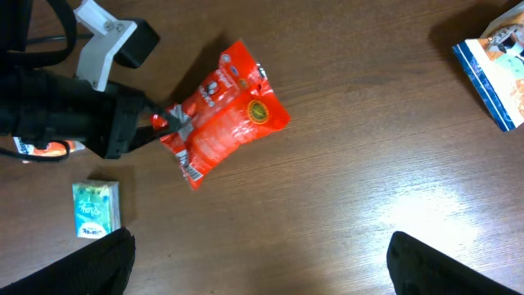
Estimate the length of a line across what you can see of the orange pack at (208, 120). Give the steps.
True size ≈ 14.9 cm
Edge pixels: (168, 148), (267, 80)
Size in the image = √((267 - 168)² + (148 - 80)²) = 120 px
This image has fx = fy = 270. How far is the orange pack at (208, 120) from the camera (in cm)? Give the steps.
Depth = focal length · true size / size in the image = 270 · 14.9 / 120 = 33.5 cm
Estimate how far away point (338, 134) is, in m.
0.349
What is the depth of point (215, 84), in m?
0.309
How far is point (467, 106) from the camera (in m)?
0.338
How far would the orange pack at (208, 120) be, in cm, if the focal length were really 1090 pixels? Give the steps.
Depth = focal length · true size / size in the image = 1090 · 14.9 / 120 = 135.3 cm
